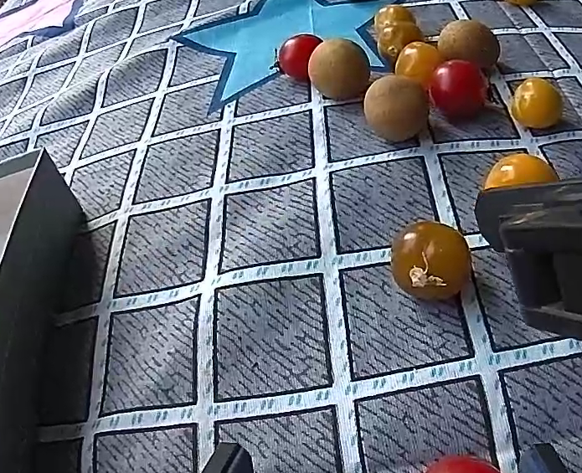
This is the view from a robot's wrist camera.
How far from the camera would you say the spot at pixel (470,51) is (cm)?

19.7 cm

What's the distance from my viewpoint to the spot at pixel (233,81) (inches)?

9.6 in

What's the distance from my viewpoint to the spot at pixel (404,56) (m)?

0.200 m

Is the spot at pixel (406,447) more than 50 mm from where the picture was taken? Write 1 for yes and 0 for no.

1

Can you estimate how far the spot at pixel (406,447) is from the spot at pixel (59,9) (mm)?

473 mm

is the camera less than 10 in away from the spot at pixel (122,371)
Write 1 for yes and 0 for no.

1

